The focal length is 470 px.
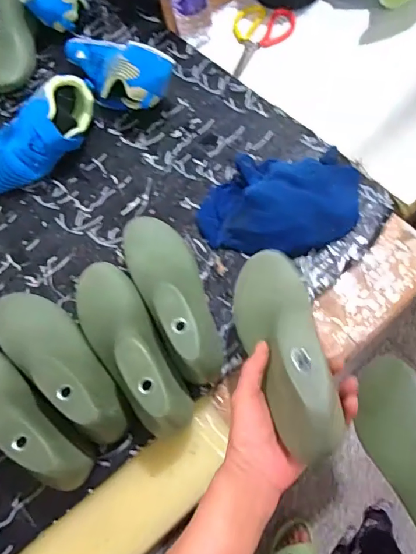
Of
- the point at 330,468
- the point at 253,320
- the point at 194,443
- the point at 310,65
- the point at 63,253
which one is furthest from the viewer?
the point at 330,468

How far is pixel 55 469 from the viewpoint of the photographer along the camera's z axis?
48.1 cm

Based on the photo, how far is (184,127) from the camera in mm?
734

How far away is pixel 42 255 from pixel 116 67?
296mm

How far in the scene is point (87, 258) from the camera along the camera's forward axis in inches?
26.35

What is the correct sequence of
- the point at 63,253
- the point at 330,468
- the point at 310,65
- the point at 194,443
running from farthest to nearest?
1. the point at 330,468
2. the point at 310,65
3. the point at 63,253
4. the point at 194,443

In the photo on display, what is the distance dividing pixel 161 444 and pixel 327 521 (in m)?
0.807

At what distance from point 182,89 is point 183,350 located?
47.6 cm

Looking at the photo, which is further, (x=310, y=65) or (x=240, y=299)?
(x=310, y=65)

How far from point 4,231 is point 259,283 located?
0.415 m

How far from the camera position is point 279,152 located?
688 mm

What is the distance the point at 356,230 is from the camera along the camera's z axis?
23.92 inches

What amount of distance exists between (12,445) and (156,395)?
0.485ft

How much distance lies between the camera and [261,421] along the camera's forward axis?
0.415 m

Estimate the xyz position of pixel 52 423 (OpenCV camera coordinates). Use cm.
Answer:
(-16.3, 15.4, 51.6)

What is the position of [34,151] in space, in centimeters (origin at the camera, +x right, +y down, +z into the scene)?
(-25.1, -18.4, 69.2)

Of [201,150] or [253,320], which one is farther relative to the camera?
[201,150]

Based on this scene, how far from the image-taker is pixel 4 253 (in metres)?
0.691

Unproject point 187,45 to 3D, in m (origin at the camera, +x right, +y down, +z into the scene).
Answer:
(-0.036, -0.412, 0.816)

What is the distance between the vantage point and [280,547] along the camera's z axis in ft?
3.752

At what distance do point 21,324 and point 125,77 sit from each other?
1.241 feet

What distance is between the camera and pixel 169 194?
2.237 feet

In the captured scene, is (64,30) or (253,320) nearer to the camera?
(253,320)
